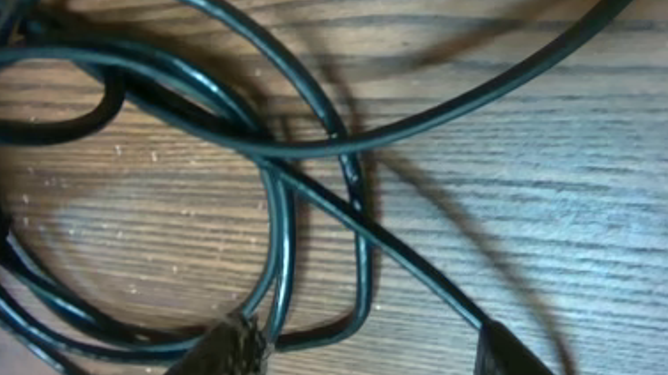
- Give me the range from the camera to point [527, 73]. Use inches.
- 4.5 in
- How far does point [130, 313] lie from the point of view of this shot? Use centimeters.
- 22.0 cm
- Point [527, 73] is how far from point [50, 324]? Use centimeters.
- 21.0 cm
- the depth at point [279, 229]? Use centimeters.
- 16.2 cm
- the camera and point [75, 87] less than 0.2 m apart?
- yes
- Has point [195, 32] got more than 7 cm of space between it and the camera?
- yes
